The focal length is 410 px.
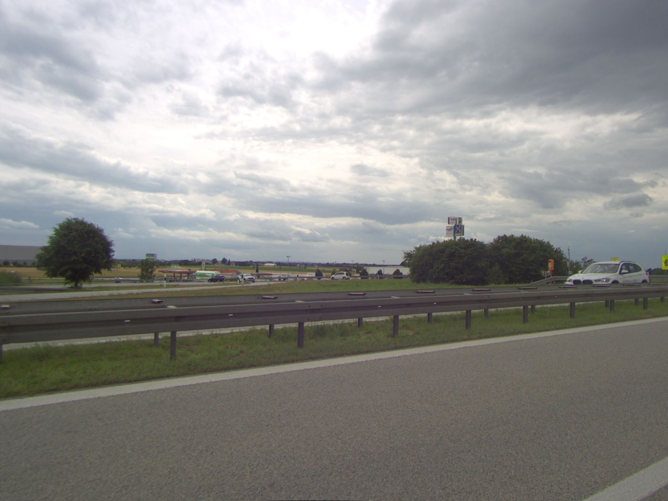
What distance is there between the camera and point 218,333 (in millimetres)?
7317

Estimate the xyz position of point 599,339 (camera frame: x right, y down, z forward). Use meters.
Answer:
(4.82, 1.55, 7.68)

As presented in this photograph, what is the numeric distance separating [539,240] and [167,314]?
170 ft

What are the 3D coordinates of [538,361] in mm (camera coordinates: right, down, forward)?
(2876, 1503, 5909)

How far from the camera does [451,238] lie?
163ft

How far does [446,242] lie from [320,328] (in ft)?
151

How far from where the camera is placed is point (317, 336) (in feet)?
24.3

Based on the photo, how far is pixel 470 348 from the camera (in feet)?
21.7

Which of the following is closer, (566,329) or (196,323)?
(196,323)

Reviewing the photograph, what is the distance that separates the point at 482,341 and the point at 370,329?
2.00 m

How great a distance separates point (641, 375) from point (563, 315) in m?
5.11

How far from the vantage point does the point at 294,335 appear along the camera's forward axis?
22.0ft

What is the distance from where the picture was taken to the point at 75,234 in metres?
41.9

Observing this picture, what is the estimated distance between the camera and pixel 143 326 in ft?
16.6

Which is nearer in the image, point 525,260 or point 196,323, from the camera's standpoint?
point 196,323

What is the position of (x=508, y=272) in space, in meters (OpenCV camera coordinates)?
(20.26, 2.41, 48.73)

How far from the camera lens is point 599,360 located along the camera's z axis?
19.9ft

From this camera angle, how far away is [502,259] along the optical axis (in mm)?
49089

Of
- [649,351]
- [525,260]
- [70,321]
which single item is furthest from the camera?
[525,260]

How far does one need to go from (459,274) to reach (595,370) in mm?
43819

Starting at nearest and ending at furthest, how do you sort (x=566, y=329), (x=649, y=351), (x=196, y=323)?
(x=196, y=323), (x=649, y=351), (x=566, y=329)

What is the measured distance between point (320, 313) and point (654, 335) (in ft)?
21.7
